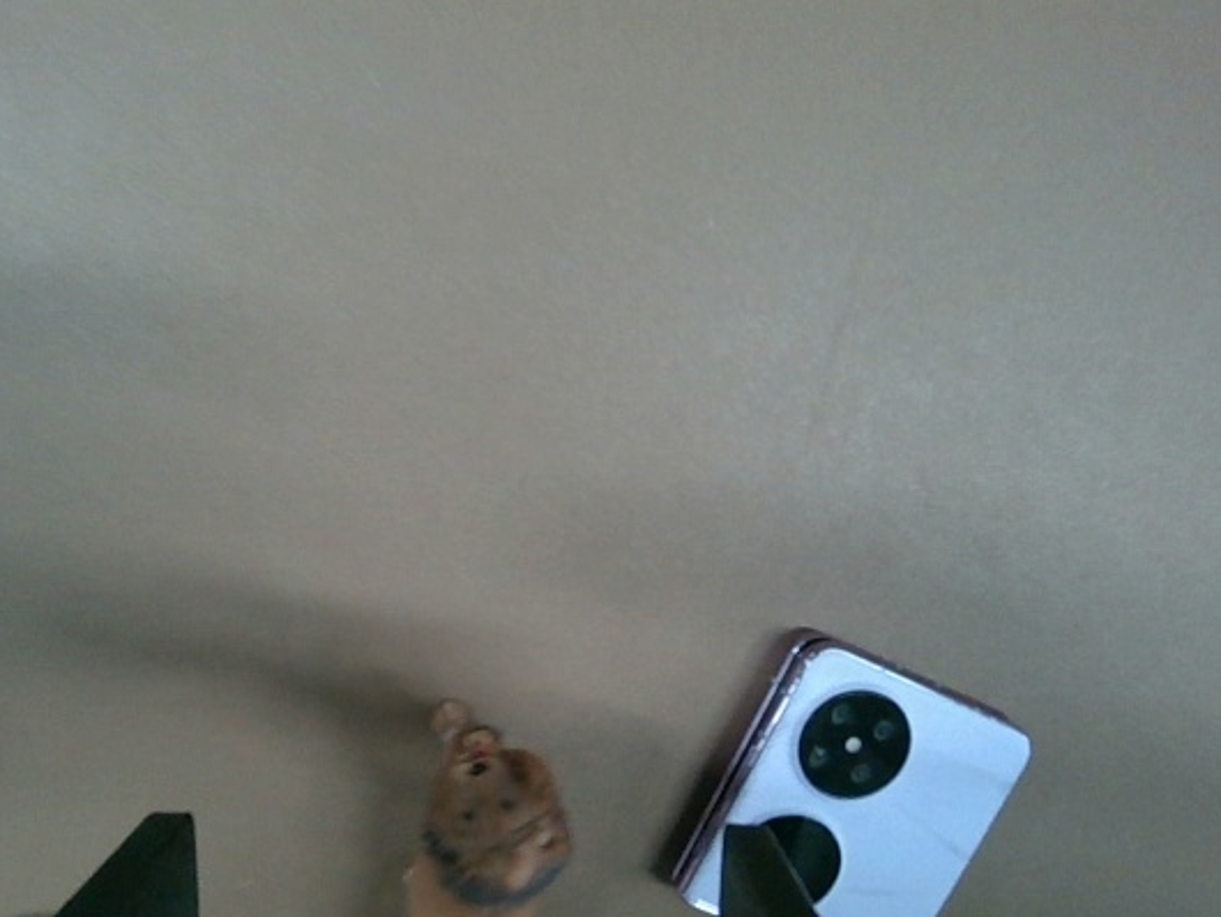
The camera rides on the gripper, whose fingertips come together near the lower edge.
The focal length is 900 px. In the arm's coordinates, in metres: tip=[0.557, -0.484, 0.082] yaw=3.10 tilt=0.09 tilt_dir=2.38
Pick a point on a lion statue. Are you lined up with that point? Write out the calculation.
Lion statue: pixel (489, 832)
Where the gripper would land: (459, 790)
Gap right in the picture ≈ 0.006 m
Gap up in the picture ≈ -0.007 m
Picture right, in the arm's axes = (cos(yaw), sin(yaw)) = (cos(3.10), sin(3.10)) = (-0.999, 0.042)
Picture up, in the arm's axes = (-sin(yaw), cos(yaw)) = (-0.042, -0.999)
Move = gap right × picture right + gap up × picture up = 0.006 × (-0.999, 0.042) + (-0.007) × (-0.042, -0.999) = (-0.006, 0.007) m
Target = tip + move = (0.557, -0.484) + (-0.006, 0.007) = (0.551, -0.477) m
Distance to move = √((-0.006)² + 0.007²) = 0.009 m
Lined up (within 0.02 m)? 0.009 < 0.02, so yes
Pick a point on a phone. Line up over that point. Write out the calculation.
Phone: pixel (876, 784)
Where the gripper would land: (459, 790)
Gap right in the picture ≈ 0.115 m
Gap up in the picture ≈ -0.021 m
Picture right, in the arm's axes = (cos(yaw), sin(yaw)) = (cos(3.10), sin(3.10)) = (-0.999, 0.042)
Picture up, in the arm's axes = (-sin(yaw), cos(yaw)) = (-0.042, -0.999)
Move = gap right × picture right + gap up × picture up = 0.115 × (-0.999, 0.042) + (-0.021) × (-0.042, -0.999) = (-0.114, 0.026) m
Target = tip + move = (0.557, -0.484) + (-0.114, 0.026) = (0.443, -0.458) m
Distance to move = √((-0.114)² + 0.026²) = 0.117 m
Already lined up (within 0.02 m)? 0.117 ≥ 0.02, so no
